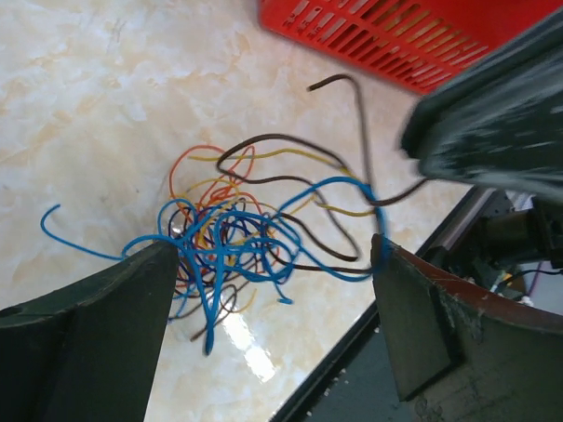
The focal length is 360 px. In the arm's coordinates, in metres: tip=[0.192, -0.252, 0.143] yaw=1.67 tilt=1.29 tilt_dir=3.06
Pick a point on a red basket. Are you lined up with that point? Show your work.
Red basket: pixel (412, 31)
Going straight down, the gripper lands at: (272, 246)
Gap right in the picture: about 0.180 m
Gap up in the picture: about 0.244 m
Picture right, in the arm's axes = (cos(yaw), sin(yaw)) = (cos(1.67), sin(1.67)) = (-0.099, 0.995)
Picture up, in the arm's axes = (-sin(yaw), cos(yaw)) = (-0.995, -0.099)
Move = gap right * picture right + gap up * picture up = 0.180 * (-0.099, 0.995) + 0.244 * (-0.995, -0.099) = (-0.261, 0.155) m
Target = tip + move = (0.192, -0.252) + (-0.261, 0.155) = (-0.069, -0.097) m
Distance to move = sqrt((-0.261)^2 + 0.155^2) = 0.304 m
Lined up (within 0.02 m)? 0.304 >= 0.02, so no
